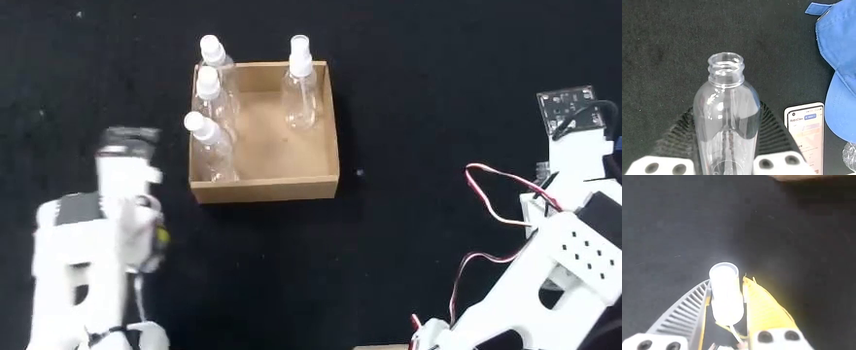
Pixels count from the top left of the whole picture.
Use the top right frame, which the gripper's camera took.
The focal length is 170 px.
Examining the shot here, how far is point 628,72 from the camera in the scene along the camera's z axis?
18.7 cm

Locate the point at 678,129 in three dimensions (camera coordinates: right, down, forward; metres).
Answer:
(-0.034, 0.026, 0.097)

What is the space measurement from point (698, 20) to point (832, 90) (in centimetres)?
22.1

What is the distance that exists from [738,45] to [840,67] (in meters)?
0.154

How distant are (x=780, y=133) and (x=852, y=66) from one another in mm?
202

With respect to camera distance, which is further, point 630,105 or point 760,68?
point 760,68

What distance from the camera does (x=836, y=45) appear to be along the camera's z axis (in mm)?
243

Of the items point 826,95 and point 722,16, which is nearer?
point 722,16

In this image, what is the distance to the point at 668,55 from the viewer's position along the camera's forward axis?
0.197 m

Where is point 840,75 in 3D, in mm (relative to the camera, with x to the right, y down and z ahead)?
(153, -15, 246)

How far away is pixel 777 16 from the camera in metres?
0.229

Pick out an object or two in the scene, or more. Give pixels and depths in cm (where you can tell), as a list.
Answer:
- clear bottle (726,120)
- phone (806,134): 26.1 cm
- blue cap (839,73): 24.6 cm

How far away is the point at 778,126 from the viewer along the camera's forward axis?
0.101m

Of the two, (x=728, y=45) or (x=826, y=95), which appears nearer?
(x=728, y=45)

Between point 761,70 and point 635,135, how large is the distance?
0.177m

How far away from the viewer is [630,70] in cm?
18.7

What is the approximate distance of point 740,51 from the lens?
0.720ft

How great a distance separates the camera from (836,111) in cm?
26.3
